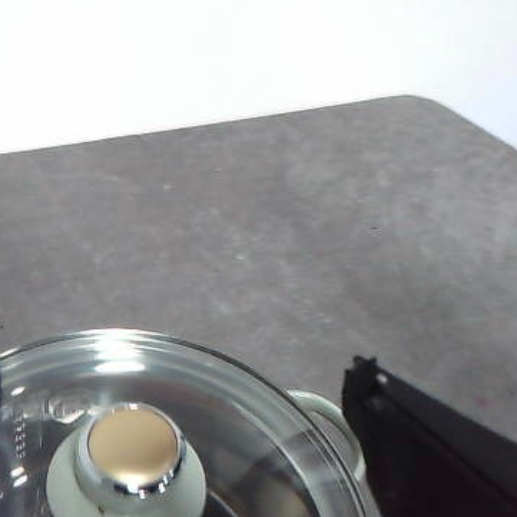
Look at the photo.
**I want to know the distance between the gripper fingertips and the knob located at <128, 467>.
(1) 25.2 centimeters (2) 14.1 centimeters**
(2)

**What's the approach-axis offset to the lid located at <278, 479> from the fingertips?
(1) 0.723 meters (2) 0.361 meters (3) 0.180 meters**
(3)

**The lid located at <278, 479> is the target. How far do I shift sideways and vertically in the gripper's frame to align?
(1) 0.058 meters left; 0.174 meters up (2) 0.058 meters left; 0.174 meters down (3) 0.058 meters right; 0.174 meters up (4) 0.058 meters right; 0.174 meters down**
(4)

